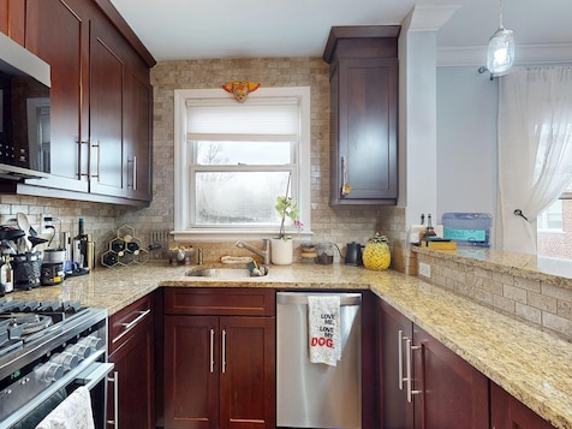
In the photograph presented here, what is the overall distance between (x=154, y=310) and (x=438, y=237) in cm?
179

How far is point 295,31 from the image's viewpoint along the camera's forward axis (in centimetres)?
226

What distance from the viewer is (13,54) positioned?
104cm

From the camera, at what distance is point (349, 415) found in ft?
6.29

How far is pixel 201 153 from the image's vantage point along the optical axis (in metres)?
2.67

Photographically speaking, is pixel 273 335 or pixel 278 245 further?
pixel 278 245

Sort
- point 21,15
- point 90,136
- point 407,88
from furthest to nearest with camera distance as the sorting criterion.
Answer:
point 407,88
point 90,136
point 21,15

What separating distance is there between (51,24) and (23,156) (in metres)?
0.69

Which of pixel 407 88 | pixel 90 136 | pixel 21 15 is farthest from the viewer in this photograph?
pixel 407 88

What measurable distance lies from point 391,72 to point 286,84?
789 millimetres

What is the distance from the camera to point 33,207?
171cm

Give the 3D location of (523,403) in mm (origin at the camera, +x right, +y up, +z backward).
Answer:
(543, -435, -794)

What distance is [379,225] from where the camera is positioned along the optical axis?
2660 mm

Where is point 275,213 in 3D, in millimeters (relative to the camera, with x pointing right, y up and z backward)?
(-93, 10, -2669)

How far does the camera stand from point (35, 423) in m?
0.83

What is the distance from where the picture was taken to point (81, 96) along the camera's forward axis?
1573 millimetres

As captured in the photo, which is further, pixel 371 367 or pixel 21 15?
pixel 371 367

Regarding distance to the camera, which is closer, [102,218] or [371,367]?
[371,367]

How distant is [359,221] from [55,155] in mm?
2083

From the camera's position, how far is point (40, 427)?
772 mm

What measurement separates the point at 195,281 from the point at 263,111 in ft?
5.01

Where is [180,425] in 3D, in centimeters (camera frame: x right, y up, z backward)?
(-62, -124, -186)

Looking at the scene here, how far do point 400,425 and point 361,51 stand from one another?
89.0 inches
